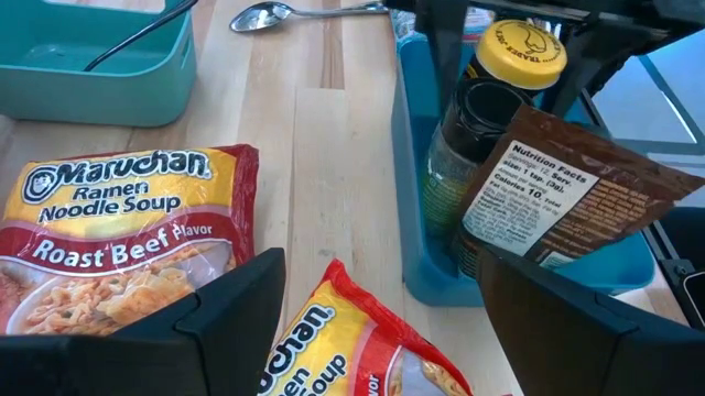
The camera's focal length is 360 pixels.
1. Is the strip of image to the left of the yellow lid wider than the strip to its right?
Yes
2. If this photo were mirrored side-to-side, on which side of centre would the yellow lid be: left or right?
Left
